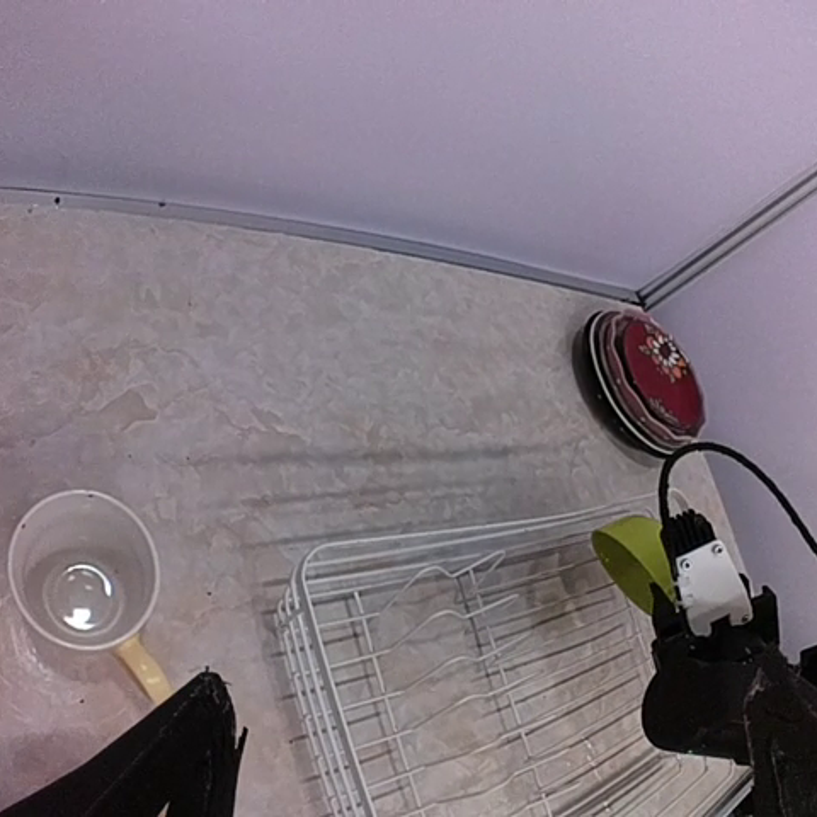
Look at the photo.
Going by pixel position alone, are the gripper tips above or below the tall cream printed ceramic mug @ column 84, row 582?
Below.
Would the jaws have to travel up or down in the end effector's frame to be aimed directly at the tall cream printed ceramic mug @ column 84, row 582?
Down.
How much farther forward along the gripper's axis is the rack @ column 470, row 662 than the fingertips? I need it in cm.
26.7 cm.
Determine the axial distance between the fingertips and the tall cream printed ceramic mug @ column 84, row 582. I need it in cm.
16.9 cm.
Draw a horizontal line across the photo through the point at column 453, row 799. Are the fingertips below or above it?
Above.
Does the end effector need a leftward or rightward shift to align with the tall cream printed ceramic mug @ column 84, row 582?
Left.
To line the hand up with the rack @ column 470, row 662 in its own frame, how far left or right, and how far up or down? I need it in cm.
0.9 cm left, 30.7 cm down.
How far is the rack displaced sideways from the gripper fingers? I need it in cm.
0.9 cm left.
